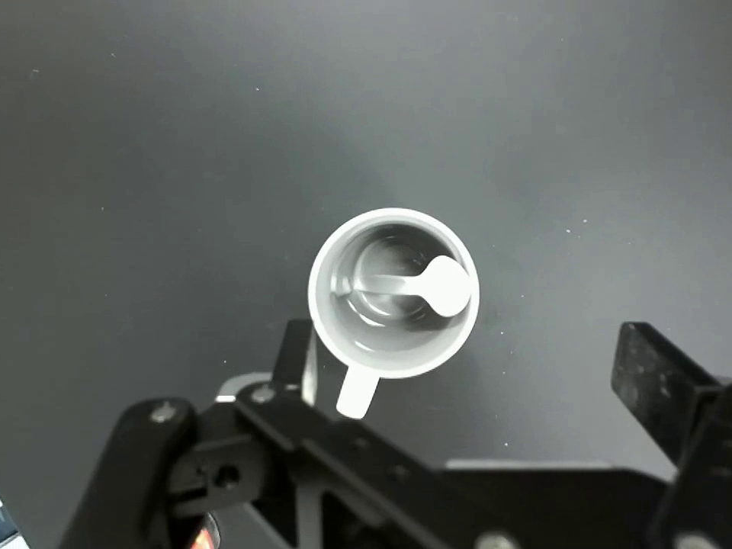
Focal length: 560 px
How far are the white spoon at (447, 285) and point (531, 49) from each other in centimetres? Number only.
20.4
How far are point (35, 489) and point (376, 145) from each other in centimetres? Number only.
37.9
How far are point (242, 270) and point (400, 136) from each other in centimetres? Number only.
15.1
